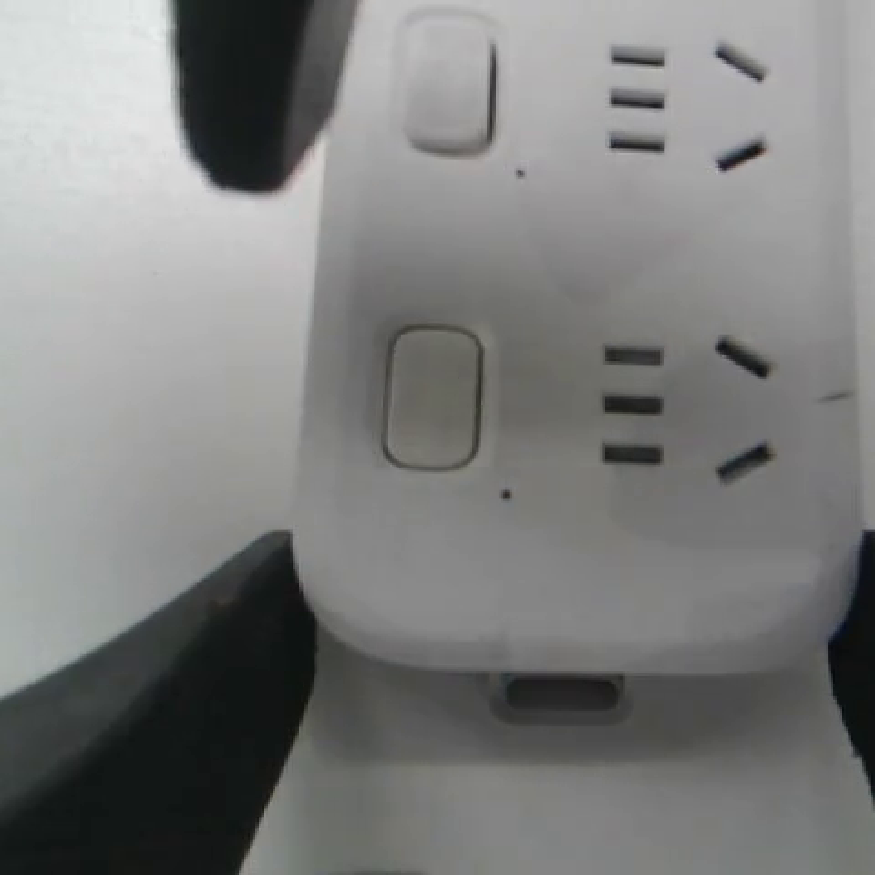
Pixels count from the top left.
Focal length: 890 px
You're trying to reach the switch at column 436, row 363. Move left or right? Format: JSON

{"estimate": "left"}

Looking through the wrist camera, do I go up or down to face the switch at column 436, row 363 head-on? Format: JSON

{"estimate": "up"}

